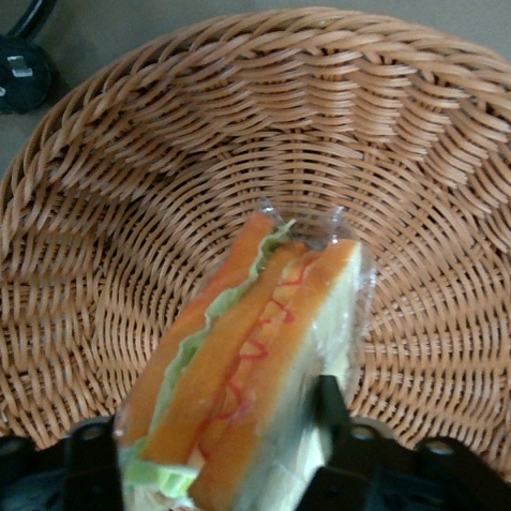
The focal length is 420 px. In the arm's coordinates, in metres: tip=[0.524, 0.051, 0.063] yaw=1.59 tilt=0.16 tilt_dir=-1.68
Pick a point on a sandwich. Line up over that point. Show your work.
Sandwich: pixel (218, 435)
Where the gripper would land: (241, 392)
Offset right in the picture: about 0.005 m, after correcting for the viewing angle (in raw pixels, the point is left of the landing spot)
Offset up in the picture: about 0.015 m, after correcting for the viewing angle (in raw pixels, the point is below the landing spot)
Picture right, in the arm's axes = (cos(yaw), sin(yaw)) = (cos(1.59), sin(1.59)) = (-0.019, 1.000)
Picture up, in the arm's axes = (-sin(yaw), cos(yaw)) = (-1.000, -0.019)
Move = offset right * picture right + offset up * picture up = 0.005 * (-0.019, 1.000) + 0.015 * (-1.000, -0.019) = (-0.015, 0.005) m
New position = tip + move = (0.524, 0.051) + (-0.015, 0.005) = (0.509, 0.056) m
Length of the move = sqrt((-0.015)^2 + 0.005^2) = 0.016 m
Lined up to begin with (within 0.02 m)? 0.016 < 0.02, so yes
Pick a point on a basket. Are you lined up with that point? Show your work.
Basket: pixel (472, 184)
Where the gripper would land: (241, 392)
Offset right in the picture: about 0.094 m
Offset up in the picture: about 0.081 m
Picture right, in the arm's axes = (cos(yaw), sin(yaw)) = (cos(1.59), sin(1.59)) = (-0.019, 1.000)
Picture up, in the arm's axes = (-sin(yaw), cos(yaw)) = (-1.000, -0.019)
Move = offset right * picture right + offset up * picture up = 0.094 * (-0.019, 1.000) + 0.081 * (-1.000, -0.019) = (-0.083, 0.092) m
New position = tip + move = (0.524, 0.051) + (-0.083, 0.092) = (0.441, 0.143) m
Length of the move = sqrt((-0.083)^2 + 0.092^2) = 0.124 m
Lined up (within 0.02 m)? 0.124 >= 0.02, so no
